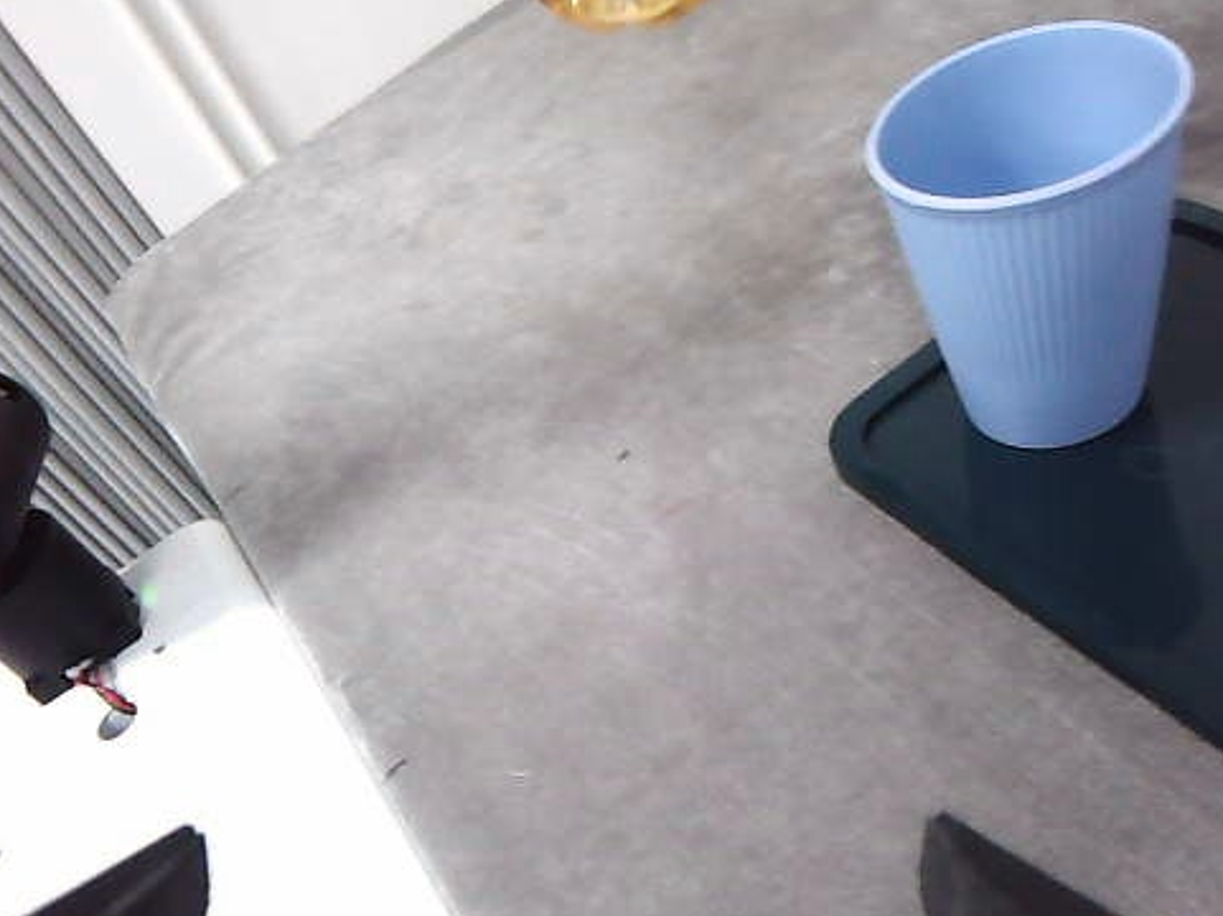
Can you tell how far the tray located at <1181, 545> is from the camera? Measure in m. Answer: It's 0.334 meters away.
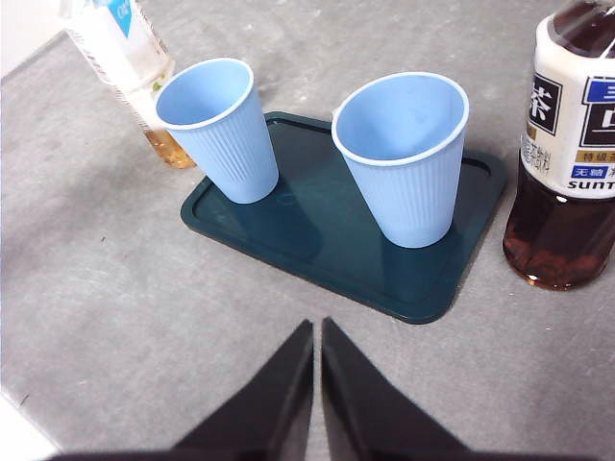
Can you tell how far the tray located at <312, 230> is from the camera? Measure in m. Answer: It's 0.368 meters away.
